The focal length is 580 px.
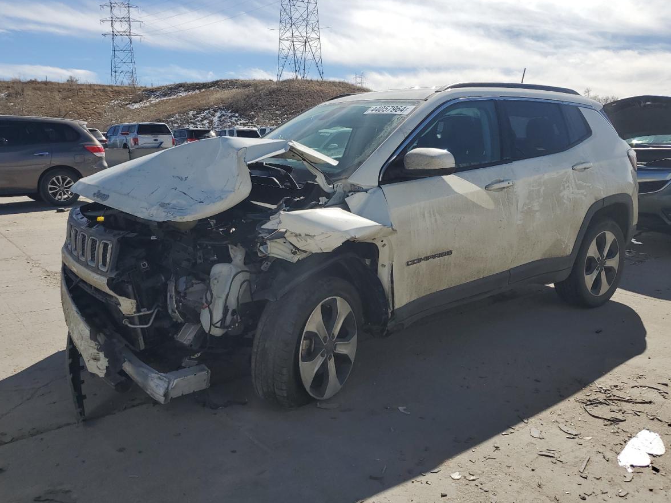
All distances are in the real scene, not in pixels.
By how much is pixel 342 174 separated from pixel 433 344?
1640 mm

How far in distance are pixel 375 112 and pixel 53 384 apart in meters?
2.88

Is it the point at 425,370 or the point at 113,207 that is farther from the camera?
the point at 425,370

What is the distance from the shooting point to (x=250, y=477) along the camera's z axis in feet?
9.21

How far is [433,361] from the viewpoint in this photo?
13.8 feet

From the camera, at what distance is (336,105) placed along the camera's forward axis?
4712mm

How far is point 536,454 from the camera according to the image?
304 cm

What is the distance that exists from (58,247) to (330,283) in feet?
18.5

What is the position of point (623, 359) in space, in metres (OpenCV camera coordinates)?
(2.11, 0.79, 4.25)

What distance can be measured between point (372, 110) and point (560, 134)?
1.72m

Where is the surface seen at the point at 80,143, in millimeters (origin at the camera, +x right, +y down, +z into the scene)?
(-5296, -2231, 11934)

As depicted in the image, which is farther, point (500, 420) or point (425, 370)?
point (425, 370)

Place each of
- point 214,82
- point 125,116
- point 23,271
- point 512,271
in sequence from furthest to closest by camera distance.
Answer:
point 214,82 > point 125,116 > point 23,271 > point 512,271

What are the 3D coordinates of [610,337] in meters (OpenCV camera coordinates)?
(2.22, 0.69, 4.68)

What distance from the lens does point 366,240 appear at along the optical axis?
10.9 feet

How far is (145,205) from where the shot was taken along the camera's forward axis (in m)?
3.16

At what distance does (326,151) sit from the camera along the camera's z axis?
13.5ft

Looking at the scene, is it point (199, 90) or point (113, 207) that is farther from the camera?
point (199, 90)

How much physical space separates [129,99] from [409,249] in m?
68.6

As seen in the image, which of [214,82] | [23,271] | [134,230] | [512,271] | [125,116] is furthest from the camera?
[214,82]

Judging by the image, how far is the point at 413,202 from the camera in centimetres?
365

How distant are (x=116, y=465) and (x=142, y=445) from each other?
196 mm

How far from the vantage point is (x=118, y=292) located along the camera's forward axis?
10.3 feet
